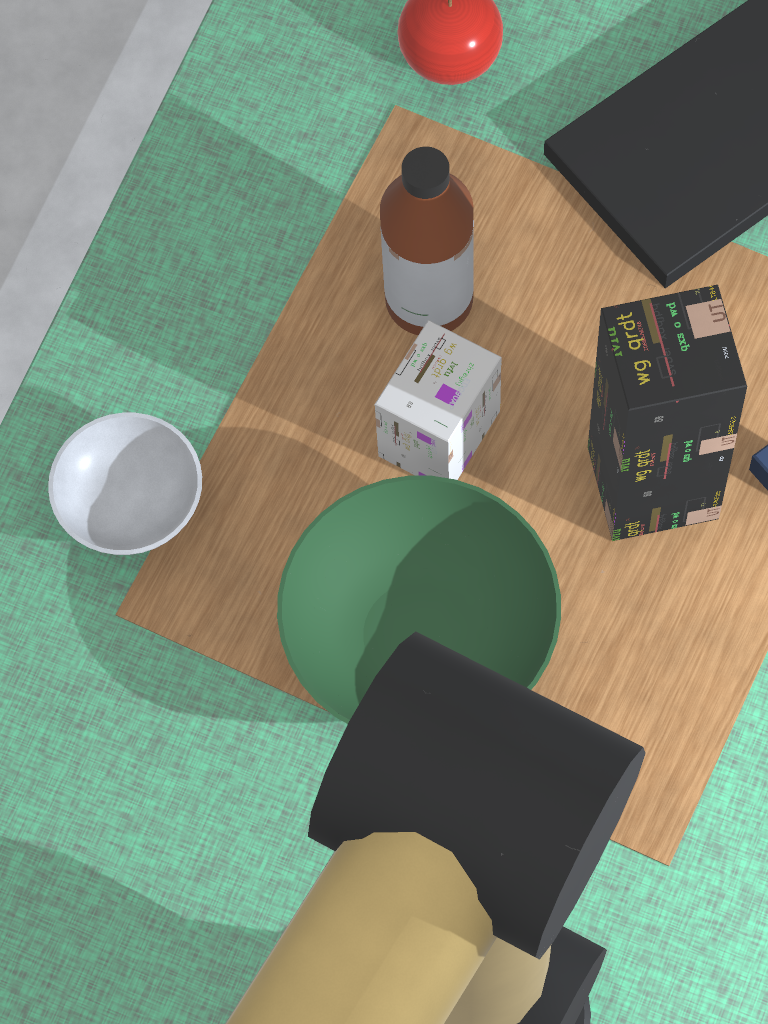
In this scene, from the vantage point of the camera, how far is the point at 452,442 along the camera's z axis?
1.815 m

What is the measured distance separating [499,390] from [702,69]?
28.9 centimetres

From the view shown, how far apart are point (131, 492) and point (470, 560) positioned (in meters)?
0.230

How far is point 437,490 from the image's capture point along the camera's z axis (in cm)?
183.1

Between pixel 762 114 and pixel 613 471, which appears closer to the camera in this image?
pixel 613 471

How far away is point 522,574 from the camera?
5.997ft

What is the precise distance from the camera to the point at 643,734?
1.815 meters

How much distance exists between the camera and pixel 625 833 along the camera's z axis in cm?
179.1

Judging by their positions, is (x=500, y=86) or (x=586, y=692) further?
(x=500, y=86)

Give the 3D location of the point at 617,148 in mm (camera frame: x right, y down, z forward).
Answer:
(160, -249, 1954)

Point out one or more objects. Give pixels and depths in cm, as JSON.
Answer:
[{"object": "box", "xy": [664, 411], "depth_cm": 168.6}]

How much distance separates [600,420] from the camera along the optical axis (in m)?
1.802

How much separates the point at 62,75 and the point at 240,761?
4.537 ft

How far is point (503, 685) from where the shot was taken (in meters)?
1.282

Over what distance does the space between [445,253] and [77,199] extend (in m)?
1.216

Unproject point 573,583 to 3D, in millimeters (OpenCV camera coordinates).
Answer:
(123, 47, 1856)

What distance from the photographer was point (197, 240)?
196.0cm
